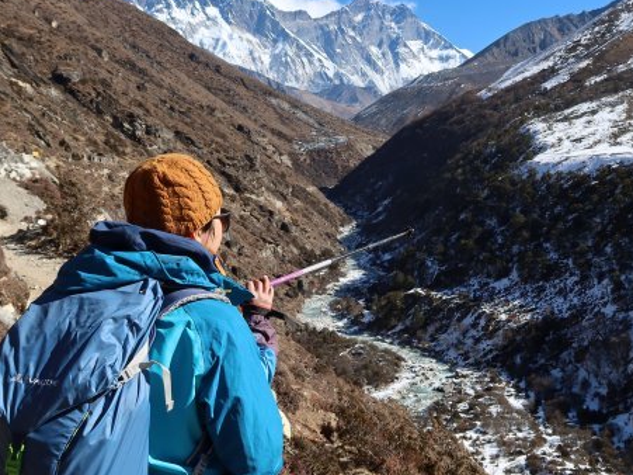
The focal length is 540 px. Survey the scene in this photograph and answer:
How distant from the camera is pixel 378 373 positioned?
25146 millimetres

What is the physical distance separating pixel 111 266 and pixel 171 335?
35 centimetres

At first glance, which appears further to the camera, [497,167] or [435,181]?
[435,181]

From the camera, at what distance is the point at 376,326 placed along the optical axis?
31.8m

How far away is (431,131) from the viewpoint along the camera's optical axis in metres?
74.4

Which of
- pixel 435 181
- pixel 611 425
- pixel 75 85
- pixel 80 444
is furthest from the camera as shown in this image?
pixel 435 181

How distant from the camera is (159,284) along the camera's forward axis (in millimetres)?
2295

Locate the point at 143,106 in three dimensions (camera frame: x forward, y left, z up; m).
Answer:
(40.38, 12.16, 9.35)

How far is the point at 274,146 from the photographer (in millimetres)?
70665

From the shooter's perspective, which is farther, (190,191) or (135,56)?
(135,56)

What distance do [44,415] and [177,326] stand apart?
538 millimetres

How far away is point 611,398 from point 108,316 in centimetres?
2381

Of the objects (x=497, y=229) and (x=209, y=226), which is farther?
(x=497, y=229)

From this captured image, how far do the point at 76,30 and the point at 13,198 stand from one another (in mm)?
45533

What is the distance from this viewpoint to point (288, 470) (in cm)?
773

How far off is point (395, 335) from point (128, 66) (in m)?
39.5

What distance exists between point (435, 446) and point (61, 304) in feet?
38.2

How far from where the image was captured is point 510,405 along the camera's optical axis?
875 inches

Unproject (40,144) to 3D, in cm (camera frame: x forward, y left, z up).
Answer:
(2307, 1097, 372)

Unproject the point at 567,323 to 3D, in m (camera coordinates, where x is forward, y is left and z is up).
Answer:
(25.68, -12.44, -4.28)

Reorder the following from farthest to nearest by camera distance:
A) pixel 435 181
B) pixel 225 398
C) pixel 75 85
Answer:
pixel 435 181 > pixel 75 85 > pixel 225 398

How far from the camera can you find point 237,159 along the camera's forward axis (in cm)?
4594

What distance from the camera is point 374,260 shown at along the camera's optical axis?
43598 mm
